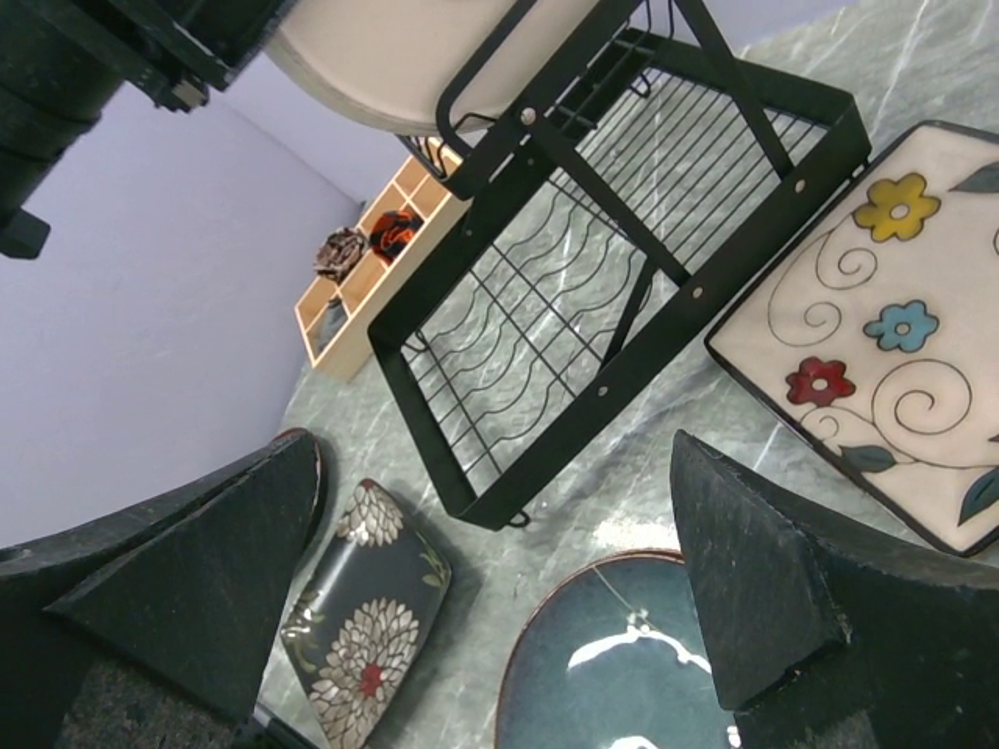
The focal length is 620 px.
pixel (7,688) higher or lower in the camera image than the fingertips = Lower.
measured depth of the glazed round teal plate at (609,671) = 39.4 cm.
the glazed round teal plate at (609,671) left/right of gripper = Right.
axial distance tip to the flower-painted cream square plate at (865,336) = 18.3 cm.
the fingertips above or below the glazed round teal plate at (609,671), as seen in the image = Above.
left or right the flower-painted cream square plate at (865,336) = Right.
